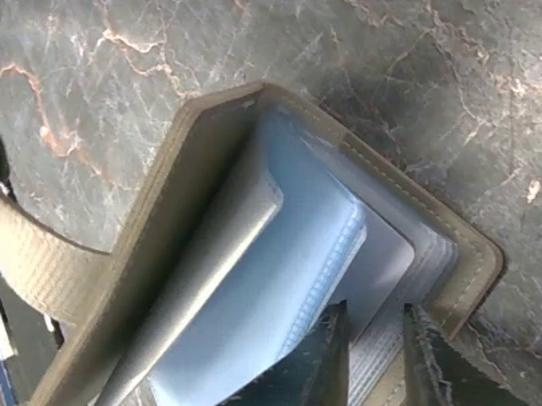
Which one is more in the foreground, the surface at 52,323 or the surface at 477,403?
surface at 477,403
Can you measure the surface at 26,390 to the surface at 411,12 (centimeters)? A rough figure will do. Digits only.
27
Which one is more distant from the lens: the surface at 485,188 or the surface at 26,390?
surface at 26,390
